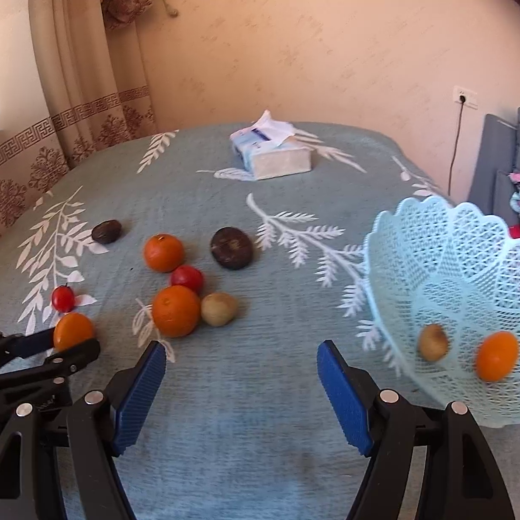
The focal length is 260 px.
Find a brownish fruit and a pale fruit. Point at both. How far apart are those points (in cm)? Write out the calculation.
Brownish fruit: pixel (433, 342), depth ≈ 14.3 cm
Pale fruit: pixel (219, 309), depth ≈ 19.1 cm
Offset across the image ≈ 15.3 cm
Depth offset = 19.1 − 14.3 = 4.8 cm
Total distance = √(offset across the image² + depth offset²) = √(15.3² + 4.8²) = 16.0 cm
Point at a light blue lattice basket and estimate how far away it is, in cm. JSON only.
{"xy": [454, 272], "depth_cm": 19.5}
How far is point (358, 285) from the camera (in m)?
0.214
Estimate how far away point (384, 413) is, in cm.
6.4
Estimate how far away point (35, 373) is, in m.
0.117
